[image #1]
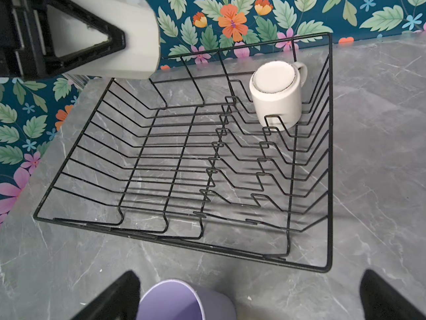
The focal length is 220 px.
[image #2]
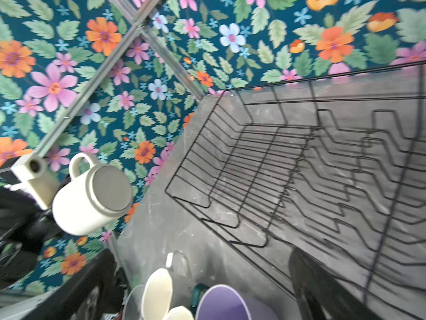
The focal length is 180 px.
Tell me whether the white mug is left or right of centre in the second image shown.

left

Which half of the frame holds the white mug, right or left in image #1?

right

